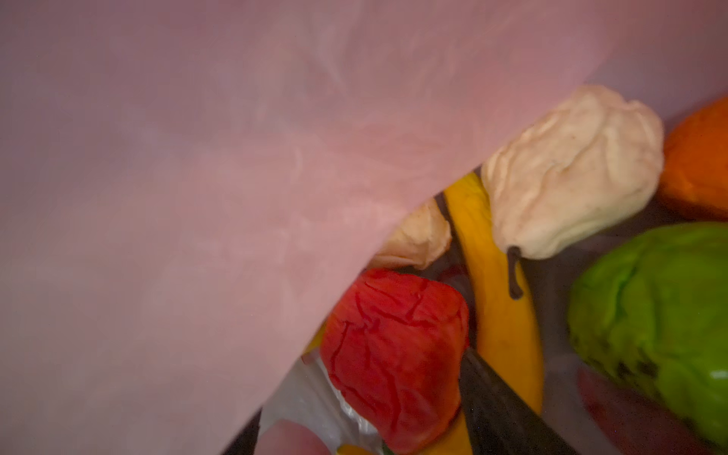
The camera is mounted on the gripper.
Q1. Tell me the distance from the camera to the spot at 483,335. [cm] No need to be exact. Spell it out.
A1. Twelve centimetres.

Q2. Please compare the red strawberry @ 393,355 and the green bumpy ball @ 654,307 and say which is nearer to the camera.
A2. The green bumpy ball.

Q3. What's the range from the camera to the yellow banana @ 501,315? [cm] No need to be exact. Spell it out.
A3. Twelve centimetres.

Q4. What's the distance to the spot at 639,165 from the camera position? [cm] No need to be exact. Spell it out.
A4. Nine centimetres.

